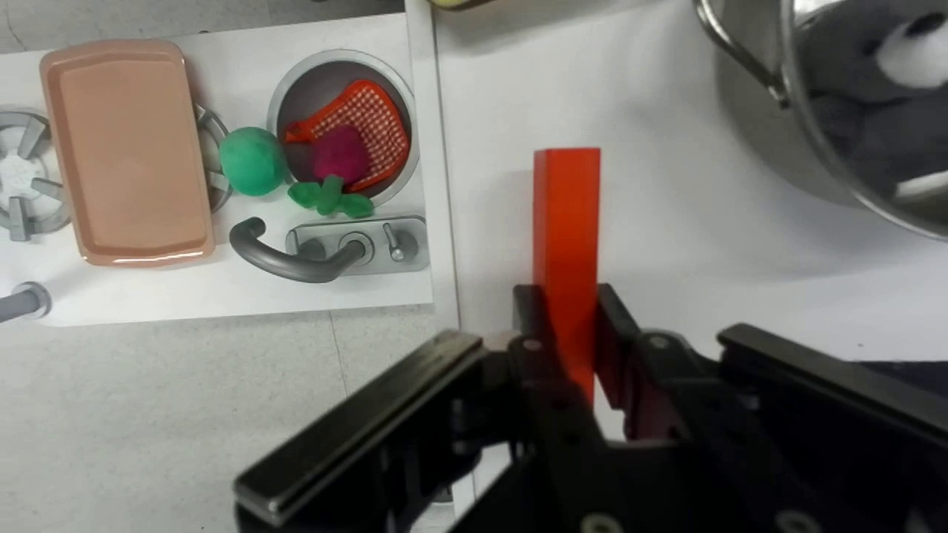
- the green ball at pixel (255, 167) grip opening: 2 inches
